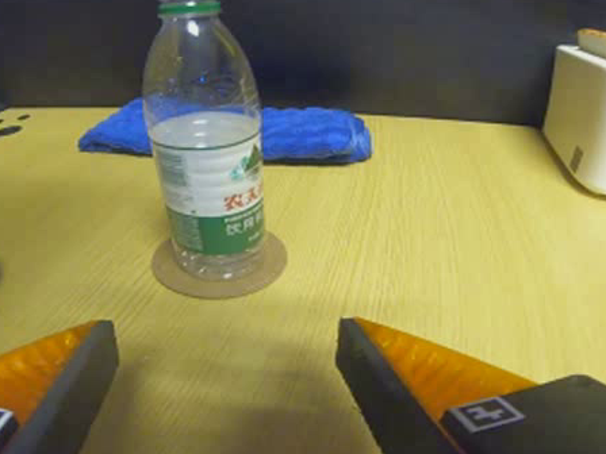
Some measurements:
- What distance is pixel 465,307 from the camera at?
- approx. 9.9 inches
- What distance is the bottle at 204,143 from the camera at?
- approx. 8.0 inches
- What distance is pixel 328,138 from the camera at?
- approx. 15.8 inches
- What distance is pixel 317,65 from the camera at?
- approx. 19.4 inches
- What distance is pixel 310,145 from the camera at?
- approx. 15.8 inches
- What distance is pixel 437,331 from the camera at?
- approx. 9.2 inches
